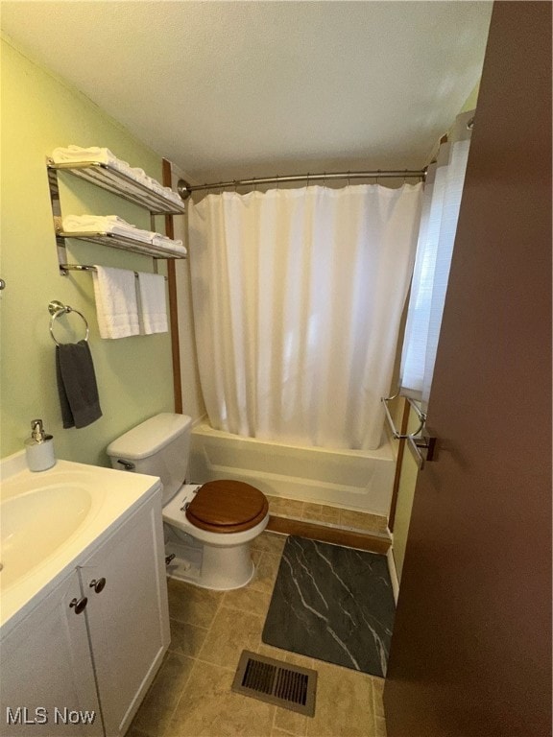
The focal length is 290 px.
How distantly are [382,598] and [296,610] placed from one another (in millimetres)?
465

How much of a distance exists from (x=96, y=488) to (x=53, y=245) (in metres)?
0.90

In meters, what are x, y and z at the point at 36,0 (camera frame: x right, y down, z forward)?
(-0.65, -1.00, 0.79)

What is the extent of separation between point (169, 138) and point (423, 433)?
176 centimetres

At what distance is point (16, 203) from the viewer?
3.13 feet

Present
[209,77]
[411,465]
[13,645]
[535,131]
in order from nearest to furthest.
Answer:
[535,131] < [13,645] < [209,77] < [411,465]

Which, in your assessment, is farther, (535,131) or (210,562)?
(210,562)

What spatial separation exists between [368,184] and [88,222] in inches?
58.0

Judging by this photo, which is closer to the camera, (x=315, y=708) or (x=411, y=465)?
(x=315, y=708)

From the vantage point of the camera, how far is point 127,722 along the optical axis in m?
0.96

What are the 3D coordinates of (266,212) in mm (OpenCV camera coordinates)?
(-62, -953, 1769)

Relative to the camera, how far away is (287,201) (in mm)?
1734

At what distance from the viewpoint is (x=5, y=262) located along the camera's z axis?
3.07 ft

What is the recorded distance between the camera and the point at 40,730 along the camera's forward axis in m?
0.64

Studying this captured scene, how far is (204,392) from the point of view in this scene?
2.14m

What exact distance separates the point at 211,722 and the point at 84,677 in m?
0.61

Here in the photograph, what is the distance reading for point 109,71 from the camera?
3.40 ft

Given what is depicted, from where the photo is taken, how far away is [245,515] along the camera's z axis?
1438 mm

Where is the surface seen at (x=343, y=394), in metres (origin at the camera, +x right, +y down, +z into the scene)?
(0.45, 0.18, 1.94)

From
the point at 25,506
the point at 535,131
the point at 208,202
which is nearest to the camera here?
the point at 535,131

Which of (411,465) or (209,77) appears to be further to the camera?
(411,465)

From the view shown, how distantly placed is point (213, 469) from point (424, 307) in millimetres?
1745

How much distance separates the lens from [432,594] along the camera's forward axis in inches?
28.9
